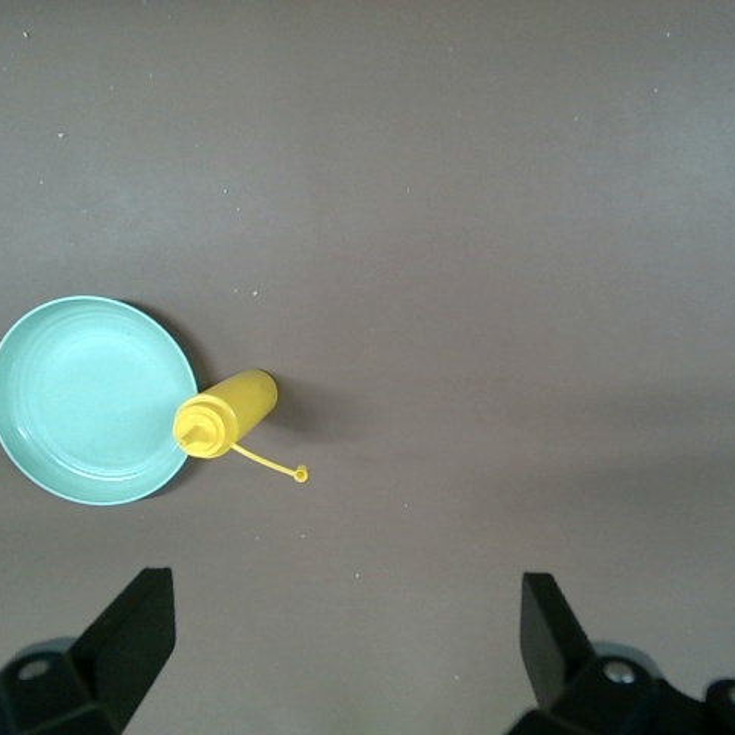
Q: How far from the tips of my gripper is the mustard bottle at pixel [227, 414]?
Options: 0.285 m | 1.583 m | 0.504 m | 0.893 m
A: 0.285 m
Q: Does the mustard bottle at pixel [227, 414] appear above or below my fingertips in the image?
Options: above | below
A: above
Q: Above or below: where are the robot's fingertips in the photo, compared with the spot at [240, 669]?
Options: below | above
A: above
